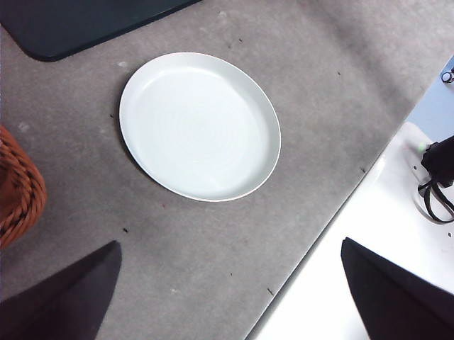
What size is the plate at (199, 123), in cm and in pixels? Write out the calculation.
Physical size ≈ 18.6 cm
Edge pixels: (140, 67), (259, 185)
Apparent size = sqrt((259 - 140)^2 + (185 - 67)^2) = 168 px
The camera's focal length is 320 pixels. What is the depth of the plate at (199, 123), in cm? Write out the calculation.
Distance = focal length * physical size / apparent size = 320 * 18.6 / 168 = 35.4 cm
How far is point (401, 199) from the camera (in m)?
0.457
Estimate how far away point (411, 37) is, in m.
0.628
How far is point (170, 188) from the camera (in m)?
0.322
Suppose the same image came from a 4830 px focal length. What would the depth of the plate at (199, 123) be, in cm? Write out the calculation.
Distance = focal length * physical size / apparent size = 4830 * 18.6 / 168 = 534.8 cm
